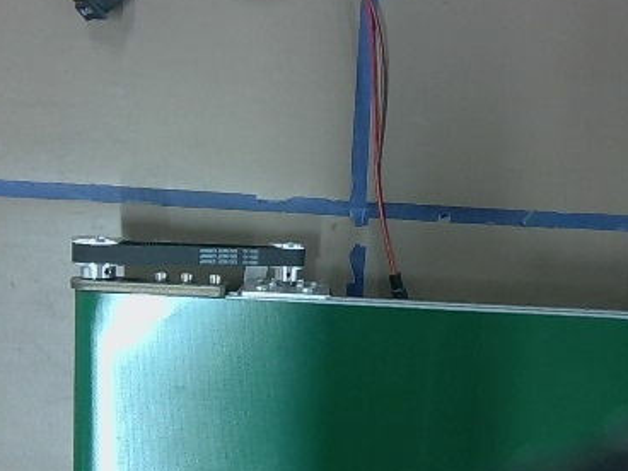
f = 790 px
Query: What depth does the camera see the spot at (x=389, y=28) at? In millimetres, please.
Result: I'd say 478 mm.
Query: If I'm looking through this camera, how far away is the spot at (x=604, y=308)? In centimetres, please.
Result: Roughly 49.0 cm from the viewpoint.
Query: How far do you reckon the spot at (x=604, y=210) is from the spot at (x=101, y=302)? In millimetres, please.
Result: Looks like 303 mm.
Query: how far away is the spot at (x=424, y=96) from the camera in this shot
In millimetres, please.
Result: Close to 481 mm.
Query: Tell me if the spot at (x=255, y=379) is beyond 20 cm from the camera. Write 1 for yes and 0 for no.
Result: 1
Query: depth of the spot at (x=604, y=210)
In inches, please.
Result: Its depth is about 19.1 in.
